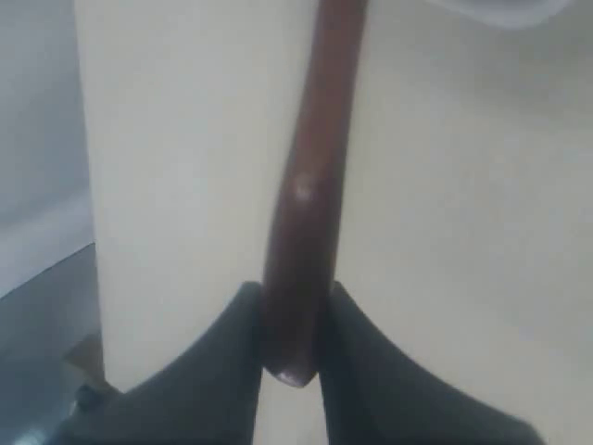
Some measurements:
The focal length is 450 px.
how far away is the point at 195,177 from the camera in this shot
Measure in centimeters.
44.8 cm

Give me the depth of the point at 137,22. Measure in centimeters.
40.4 cm

I'm trying to tell which is farther from the camera, the point at 139,163 or the point at 569,243.
The point at 139,163

How far apart, point to point, are the point at 269,64 and the point at 195,177 (centimeters)?
15.1 cm

The point at 533,206 is less than 70 cm from camera, true?
Yes

I want to know how far the point at 137,22 is from the point at 569,243. Measure in centimeters.
37.7 cm

how far the point at 139,163 from the point at 533,206
Measure in centimeters.
37.6 cm

